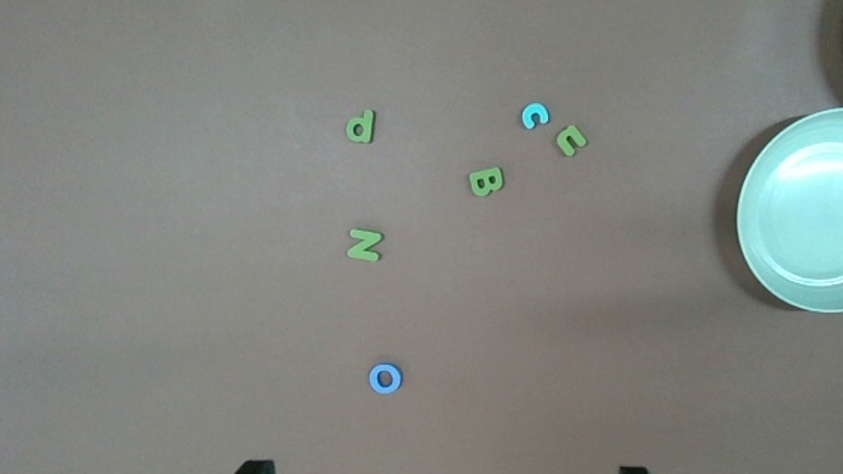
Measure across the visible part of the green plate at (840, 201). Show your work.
Physical size ≈ 19.7 cm
Edge pixels: (840, 109), (840, 311)
Apparent size = 311 - 109 = 202 px
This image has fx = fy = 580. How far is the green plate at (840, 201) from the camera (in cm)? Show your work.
Depth = focal length · physical size / apparent size = 580 · 19.7 / 202 = 56.6 cm
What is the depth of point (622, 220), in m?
0.588
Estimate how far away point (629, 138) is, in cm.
57.5
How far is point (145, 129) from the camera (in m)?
0.581
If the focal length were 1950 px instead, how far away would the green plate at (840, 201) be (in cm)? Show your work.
Depth = focal length · physical size / apparent size = 1950 · 19.7 / 202 = 190.2 cm
